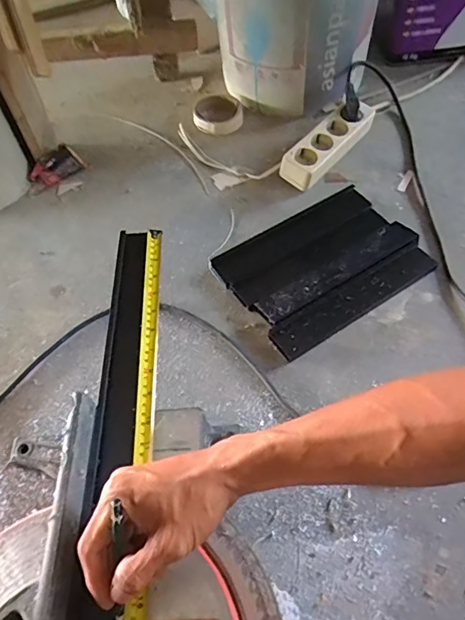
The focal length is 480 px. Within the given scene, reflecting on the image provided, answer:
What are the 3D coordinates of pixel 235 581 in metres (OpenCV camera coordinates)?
(0.002, 0.235, 0.415)

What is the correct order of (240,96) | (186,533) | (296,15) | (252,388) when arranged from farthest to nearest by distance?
(240,96)
(296,15)
(252,388)
(186,533)

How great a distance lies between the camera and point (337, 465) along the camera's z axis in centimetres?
35.1

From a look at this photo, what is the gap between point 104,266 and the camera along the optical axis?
700 millimetres

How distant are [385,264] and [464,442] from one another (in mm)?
355

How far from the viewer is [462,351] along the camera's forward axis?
57.9 cm

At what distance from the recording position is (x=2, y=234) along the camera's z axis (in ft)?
2.45

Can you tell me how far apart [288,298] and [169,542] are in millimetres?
360

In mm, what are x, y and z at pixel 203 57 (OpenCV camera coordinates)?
(-59, -521, 989)

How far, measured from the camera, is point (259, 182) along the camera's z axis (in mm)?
778

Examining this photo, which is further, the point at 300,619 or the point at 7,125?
the point at 7,125

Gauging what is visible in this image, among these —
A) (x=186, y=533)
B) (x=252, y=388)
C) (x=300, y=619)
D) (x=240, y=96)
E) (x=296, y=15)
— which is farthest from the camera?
(x=240, y=96)

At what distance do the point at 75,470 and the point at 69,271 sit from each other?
365mm

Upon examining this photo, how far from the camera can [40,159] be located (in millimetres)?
796

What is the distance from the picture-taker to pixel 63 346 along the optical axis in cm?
62.8

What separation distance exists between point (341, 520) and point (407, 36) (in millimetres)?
865

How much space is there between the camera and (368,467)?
348 millimetres

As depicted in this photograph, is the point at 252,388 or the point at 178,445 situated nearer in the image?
the point at 178,445

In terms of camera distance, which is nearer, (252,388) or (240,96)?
(252,388)

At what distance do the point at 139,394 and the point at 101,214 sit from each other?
1.257 feet

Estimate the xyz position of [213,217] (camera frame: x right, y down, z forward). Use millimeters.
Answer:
(-29, -143, 742)

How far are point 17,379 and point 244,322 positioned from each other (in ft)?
0.97

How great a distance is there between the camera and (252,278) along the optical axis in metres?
0.65
